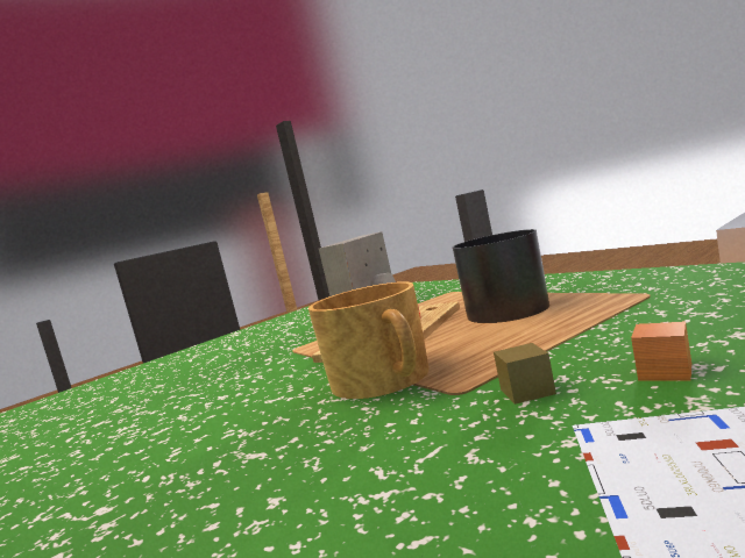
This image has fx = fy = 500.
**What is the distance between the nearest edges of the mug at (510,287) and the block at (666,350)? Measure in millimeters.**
172

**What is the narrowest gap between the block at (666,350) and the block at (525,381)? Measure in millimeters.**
50

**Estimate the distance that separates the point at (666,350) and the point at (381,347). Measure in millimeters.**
185

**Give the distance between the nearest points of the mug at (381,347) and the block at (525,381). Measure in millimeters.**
53

